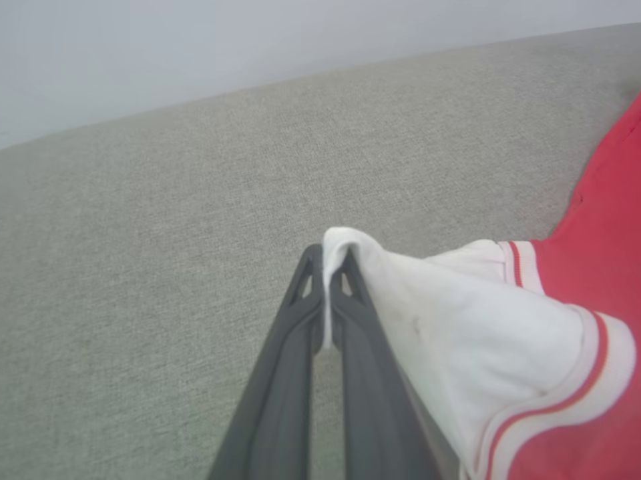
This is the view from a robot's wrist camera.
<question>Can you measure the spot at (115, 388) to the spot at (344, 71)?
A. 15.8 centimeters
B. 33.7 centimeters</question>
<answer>B. 33.7 centimeters</answer>
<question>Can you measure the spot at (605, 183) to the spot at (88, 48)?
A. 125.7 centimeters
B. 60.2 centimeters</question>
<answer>B. 60.2 centimeters</answer>
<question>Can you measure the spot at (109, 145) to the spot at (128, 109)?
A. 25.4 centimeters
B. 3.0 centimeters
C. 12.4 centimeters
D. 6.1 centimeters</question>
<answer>A. 25.4 centimeters</answer>
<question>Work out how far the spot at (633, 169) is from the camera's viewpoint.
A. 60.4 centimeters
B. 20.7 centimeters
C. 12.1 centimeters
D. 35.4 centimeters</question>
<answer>B. 20.7 centimeters</answer>
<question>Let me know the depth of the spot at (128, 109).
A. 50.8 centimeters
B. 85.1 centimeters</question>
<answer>A. 50.8 centimeters</answer>
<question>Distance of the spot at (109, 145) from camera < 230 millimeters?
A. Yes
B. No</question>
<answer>B. No</answer>
